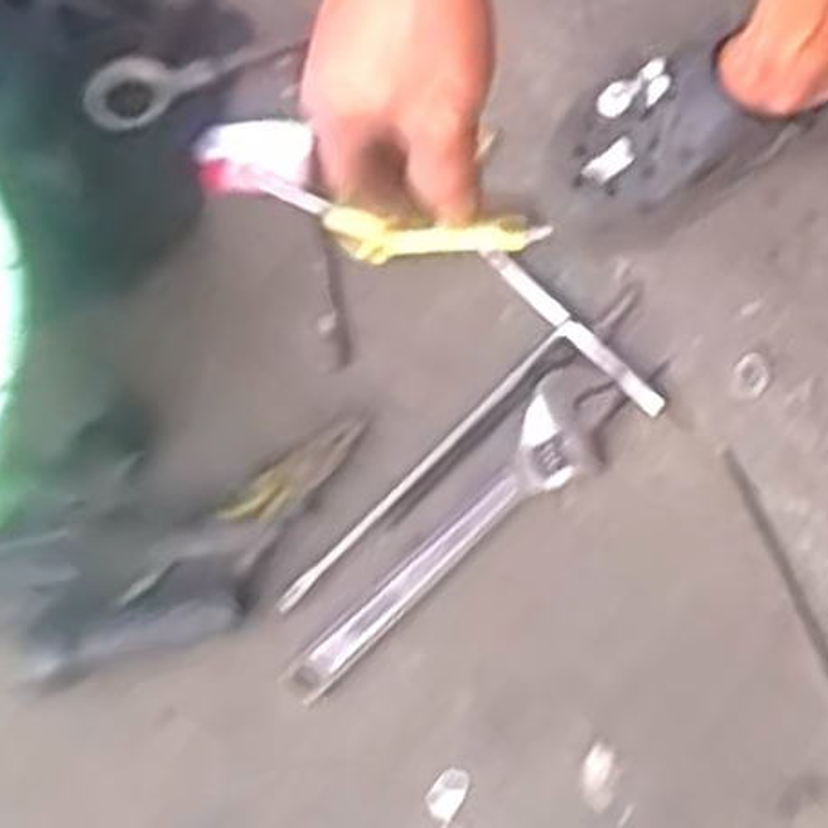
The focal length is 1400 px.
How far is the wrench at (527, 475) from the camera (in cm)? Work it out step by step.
Edge pixels: (596, 385), (316, 700)
Actual span across the line of sight: about 27.1 cm
Span in pixels = sqrt((596 - 316)^2 + (700 - 385)^2) = 421 px
Depth = focal length * actual span / span in pixels = 1400 * 27.1 / 421 = 90.1 cm
